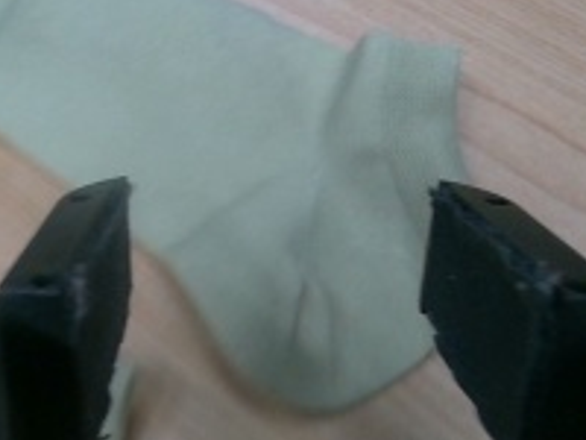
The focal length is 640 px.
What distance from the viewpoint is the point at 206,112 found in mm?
173

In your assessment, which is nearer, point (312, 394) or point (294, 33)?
point (312, 394)

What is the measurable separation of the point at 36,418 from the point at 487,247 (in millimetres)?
60

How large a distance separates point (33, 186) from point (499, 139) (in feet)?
0.404

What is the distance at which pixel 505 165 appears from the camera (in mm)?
168

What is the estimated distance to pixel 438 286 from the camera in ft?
0.332

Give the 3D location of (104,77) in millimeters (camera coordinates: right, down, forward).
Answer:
(-54, -41, 177)

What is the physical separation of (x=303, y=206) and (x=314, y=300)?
24 mm

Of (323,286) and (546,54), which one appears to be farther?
(546,54)

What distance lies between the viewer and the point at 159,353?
0.491ft

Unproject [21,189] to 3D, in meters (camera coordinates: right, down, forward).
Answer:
(-0.073, -0.008, 0.164)

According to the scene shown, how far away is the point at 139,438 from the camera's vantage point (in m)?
0.143

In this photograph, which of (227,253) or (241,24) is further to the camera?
(241,24)

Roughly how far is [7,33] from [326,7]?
0.096 metres

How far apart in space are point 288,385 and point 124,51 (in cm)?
10.4

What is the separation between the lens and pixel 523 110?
0.174m

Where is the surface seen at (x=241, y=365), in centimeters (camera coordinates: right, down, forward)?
(-1.2, 3.4, 14.9)

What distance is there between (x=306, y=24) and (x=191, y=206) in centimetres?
6.4

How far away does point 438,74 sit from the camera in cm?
17.5

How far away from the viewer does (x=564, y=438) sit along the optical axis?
0.080m

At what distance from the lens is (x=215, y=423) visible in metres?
0.145
